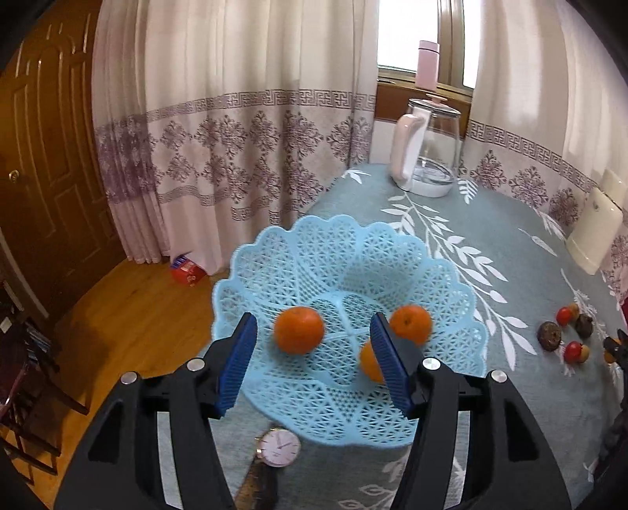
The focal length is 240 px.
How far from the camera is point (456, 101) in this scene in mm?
463

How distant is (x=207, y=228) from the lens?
1.042 metres

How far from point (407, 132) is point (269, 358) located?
38.9cm

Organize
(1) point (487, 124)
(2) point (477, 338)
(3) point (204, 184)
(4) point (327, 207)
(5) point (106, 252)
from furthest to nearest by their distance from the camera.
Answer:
1. (5) point (106, 252)
2. (3) point (204, 184)
3. (1) point (487, 124)
4. (4) point (327, 207)
5. (2) point (477, 338)

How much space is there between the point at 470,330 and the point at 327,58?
666mm

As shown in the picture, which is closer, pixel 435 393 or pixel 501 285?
pixel 435 393

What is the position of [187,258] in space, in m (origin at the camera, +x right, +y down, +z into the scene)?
(-0.694, 0.007, 1.227)

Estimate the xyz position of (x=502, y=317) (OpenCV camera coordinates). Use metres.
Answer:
(0.228, 0.073, 0.216)

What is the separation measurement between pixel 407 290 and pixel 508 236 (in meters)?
0.298

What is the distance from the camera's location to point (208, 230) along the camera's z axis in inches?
41.04

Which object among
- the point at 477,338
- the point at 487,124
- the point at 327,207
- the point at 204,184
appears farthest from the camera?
the point at 204,184

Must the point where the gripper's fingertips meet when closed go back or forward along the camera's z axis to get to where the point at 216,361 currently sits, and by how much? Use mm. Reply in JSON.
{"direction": "back", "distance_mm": 51}

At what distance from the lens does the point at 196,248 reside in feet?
3.791

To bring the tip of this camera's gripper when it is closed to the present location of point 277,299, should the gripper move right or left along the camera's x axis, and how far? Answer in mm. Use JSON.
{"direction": "left", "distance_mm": 30}

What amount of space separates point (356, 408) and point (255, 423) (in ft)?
0.242

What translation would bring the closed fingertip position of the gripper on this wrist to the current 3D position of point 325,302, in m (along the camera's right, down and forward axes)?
(0.013, 0.008, 0.097)

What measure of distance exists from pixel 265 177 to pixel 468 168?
616mm

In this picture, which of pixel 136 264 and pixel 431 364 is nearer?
pixel 431 364

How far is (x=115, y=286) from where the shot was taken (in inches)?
44.84

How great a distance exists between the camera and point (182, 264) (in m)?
1.194

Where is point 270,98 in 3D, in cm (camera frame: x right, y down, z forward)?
(-11.6, -45.0, 57.1)

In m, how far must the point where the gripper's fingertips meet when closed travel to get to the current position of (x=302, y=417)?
0.063

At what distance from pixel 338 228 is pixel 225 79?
25.41 inches

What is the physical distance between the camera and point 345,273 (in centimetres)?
24.9

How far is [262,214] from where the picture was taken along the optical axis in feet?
2.813

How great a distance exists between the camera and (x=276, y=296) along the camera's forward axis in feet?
0.698

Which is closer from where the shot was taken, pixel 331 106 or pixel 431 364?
pixel 431 364
